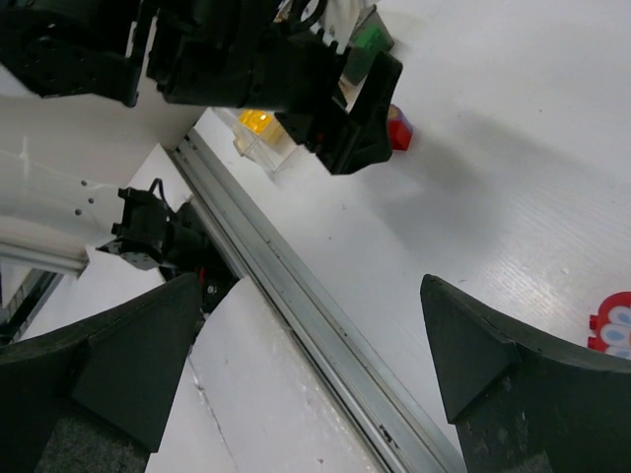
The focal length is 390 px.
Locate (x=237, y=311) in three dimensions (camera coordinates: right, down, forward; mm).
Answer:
(-111, 100, 495)

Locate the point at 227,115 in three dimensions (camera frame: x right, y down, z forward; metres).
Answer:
(-0.151, -0.185, 0.604)

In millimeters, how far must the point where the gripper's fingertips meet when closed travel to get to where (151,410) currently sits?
67

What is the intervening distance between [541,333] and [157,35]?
248 mm

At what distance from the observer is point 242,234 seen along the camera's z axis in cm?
55.5

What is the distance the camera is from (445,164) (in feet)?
1.323

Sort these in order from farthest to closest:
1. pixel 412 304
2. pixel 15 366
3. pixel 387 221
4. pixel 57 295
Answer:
pixel 57 295 > pixel 387 221 > pixel 412 304 > pixel 15 366

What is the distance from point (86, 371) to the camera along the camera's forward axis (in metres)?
0.080

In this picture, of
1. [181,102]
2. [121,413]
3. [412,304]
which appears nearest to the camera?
[121,413]

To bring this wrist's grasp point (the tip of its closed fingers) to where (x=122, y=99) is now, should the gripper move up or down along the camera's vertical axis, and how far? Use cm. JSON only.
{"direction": "up", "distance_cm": 10.1}

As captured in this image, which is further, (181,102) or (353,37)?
(353,37)

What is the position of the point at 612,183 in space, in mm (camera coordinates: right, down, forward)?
(236, -41, 313)

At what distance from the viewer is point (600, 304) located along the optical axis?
0.293m

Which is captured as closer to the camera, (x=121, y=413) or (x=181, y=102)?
(x=121, y=413)

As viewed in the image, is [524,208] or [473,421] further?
[524,208]

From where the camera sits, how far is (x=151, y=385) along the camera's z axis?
4.30 inches

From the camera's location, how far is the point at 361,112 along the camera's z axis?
293mm

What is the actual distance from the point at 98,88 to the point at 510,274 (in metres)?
0.338

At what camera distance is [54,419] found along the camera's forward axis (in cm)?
7.1

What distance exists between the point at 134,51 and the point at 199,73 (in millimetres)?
37

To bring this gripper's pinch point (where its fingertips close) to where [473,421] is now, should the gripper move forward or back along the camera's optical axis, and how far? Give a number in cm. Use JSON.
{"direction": "back", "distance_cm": 5.3}

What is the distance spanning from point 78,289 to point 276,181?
519 mm

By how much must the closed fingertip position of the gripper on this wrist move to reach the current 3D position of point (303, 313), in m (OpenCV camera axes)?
(-0.019, 0.075, 0.306)

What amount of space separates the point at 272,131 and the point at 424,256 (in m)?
0.258

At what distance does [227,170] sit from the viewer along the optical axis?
0.618m

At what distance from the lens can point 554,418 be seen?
6.2 cm

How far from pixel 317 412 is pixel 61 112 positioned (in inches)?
24.42
